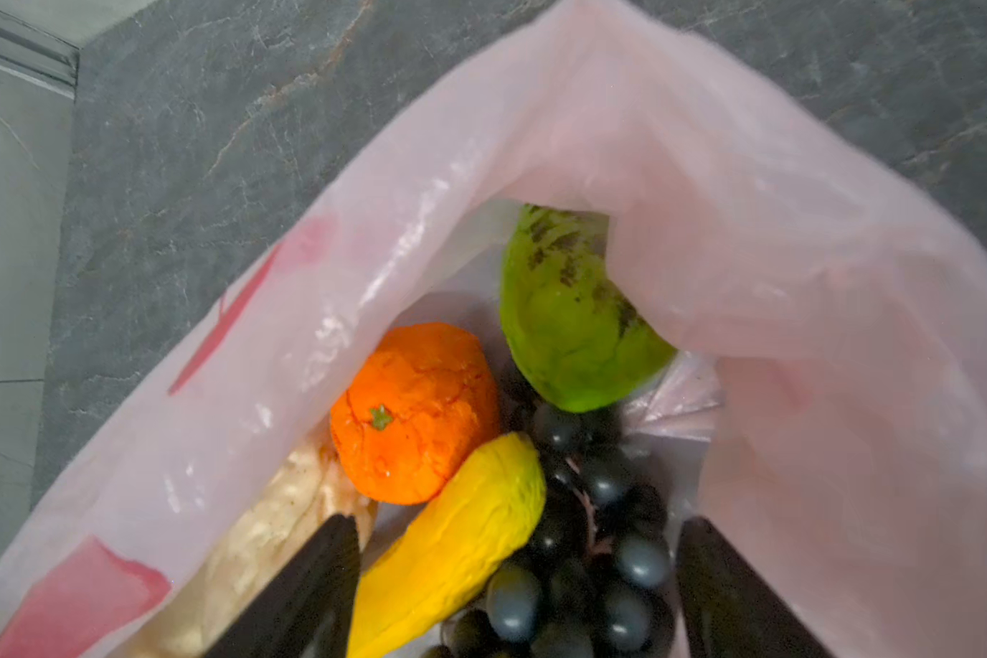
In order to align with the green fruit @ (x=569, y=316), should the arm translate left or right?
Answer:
Right
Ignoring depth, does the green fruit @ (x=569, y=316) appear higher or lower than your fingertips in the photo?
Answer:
Higher
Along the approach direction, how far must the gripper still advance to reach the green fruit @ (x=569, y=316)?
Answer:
5.2 centimetres
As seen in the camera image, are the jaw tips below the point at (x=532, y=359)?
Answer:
Yes
